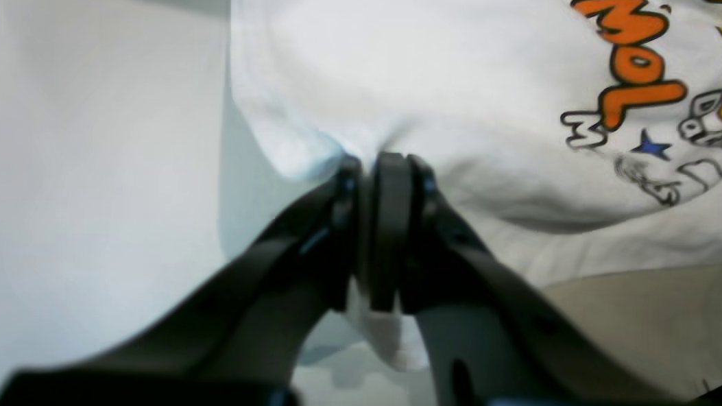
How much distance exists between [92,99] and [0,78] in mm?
53

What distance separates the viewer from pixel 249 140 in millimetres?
240

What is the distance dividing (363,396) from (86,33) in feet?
0.936

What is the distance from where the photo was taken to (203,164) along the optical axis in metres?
0.235

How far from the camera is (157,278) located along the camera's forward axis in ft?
0.744

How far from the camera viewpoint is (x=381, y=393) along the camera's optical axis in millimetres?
237

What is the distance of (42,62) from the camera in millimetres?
229

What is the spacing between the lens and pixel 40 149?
0.224 m

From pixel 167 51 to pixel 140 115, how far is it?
0.145 ft

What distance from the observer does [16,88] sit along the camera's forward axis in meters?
0.226

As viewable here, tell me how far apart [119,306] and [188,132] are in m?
0.112

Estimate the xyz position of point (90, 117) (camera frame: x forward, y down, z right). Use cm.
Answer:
(23.0, -5.2, -16.4)

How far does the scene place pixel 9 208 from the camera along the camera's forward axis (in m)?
0.220

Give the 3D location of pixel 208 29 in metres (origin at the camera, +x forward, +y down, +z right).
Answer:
(0.243, -0.112, -0.098)

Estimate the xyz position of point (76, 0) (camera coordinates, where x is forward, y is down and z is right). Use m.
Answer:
(0.234, -0.126, -0.177)

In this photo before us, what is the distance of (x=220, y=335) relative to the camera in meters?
0.059

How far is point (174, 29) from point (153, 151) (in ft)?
0.260

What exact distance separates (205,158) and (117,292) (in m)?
0.095
